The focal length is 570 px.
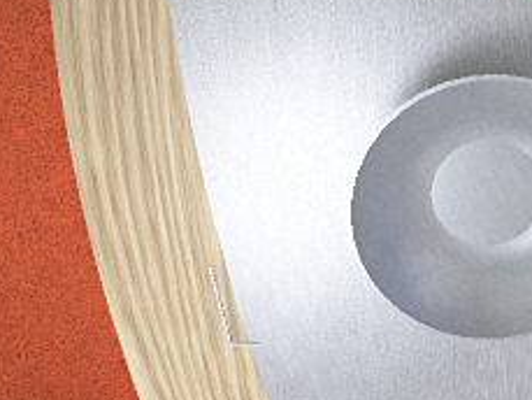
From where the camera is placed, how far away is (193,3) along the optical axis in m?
0.363

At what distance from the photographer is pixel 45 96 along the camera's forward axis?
3.960 feet

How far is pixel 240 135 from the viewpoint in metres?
0.388

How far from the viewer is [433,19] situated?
0.321 meters

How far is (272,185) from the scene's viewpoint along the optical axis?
39.4cm

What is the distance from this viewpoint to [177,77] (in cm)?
38.7

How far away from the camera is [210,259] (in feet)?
1.429

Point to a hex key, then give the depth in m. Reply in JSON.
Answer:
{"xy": [224, 315], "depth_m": 0.448}

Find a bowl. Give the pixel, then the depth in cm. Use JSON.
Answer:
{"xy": [491, 208], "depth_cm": 34.9}
